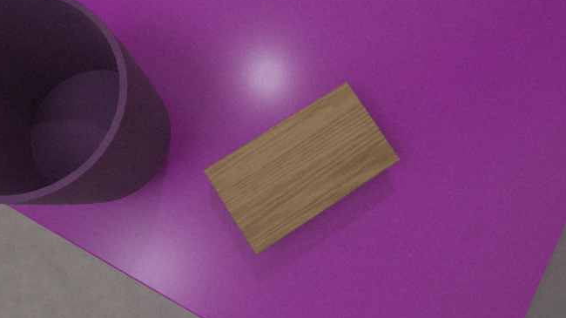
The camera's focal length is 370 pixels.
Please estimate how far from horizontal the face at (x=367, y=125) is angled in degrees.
0
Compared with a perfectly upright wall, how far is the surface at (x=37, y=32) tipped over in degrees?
2
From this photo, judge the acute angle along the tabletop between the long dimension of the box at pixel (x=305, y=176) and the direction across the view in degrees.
33
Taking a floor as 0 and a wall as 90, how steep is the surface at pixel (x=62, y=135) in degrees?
0
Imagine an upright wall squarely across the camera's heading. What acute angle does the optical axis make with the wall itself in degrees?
9
